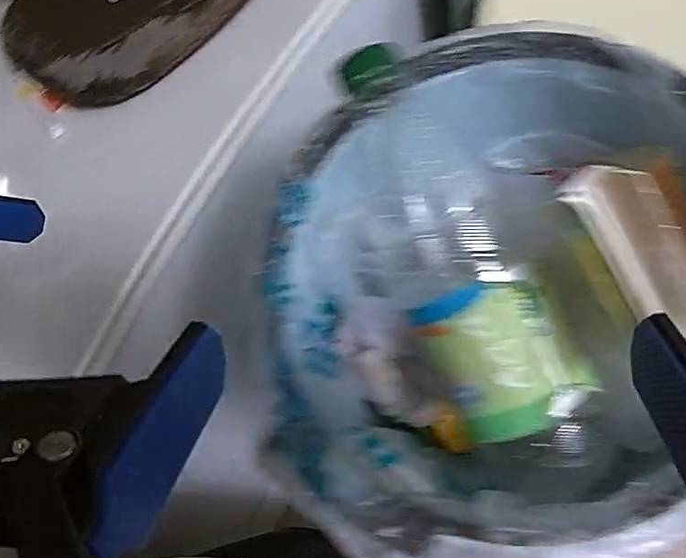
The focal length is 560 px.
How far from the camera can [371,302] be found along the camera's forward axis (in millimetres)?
268

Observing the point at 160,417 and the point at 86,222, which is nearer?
the point at 160,417

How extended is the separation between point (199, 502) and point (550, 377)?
556 millimetres

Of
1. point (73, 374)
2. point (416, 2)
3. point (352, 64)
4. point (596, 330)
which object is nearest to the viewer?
point (596, 330)

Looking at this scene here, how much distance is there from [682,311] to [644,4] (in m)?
0.552

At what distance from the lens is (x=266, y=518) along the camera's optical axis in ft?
2.780

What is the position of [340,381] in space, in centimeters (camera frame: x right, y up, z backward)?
(-0.2, -5.0, -27.0)

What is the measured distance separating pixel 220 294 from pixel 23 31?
0.395 m

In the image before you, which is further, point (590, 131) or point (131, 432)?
point (590, 131)

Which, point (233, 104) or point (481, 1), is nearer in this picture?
point (233, 104)

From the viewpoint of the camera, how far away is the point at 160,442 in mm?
89

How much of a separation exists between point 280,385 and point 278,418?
1.3 centimetres

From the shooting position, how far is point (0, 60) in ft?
1.912

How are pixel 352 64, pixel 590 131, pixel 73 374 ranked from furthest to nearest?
pixel 73 374 → pixel 590 131 → pixel 352 64

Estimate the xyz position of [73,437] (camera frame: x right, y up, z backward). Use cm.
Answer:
(-4.4, -2.7, -8.0)

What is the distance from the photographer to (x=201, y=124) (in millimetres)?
427

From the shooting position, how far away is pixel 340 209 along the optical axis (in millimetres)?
257

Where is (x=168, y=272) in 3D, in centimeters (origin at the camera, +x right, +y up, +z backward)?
(-13.4, 0.2, -41.3)

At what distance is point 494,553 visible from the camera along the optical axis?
0.168 metres

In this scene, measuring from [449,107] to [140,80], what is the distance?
29.9 centimetres

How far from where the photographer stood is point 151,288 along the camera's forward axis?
1.316 ft

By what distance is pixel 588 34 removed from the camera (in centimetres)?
23.7

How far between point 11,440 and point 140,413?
0.050 m
